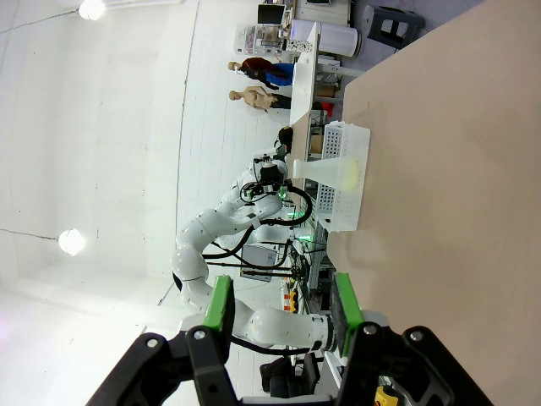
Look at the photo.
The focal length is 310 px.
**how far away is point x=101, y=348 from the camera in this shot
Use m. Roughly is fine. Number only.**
3.0

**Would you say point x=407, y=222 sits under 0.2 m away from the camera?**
No

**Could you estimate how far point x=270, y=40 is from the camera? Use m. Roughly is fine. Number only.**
4.0

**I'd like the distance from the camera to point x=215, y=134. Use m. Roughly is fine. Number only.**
4.3

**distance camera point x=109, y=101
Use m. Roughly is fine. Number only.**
3.9

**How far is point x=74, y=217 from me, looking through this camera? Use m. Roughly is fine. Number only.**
4.2

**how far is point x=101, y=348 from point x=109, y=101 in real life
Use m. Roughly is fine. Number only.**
3.4

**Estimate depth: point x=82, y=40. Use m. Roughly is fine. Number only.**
3.6

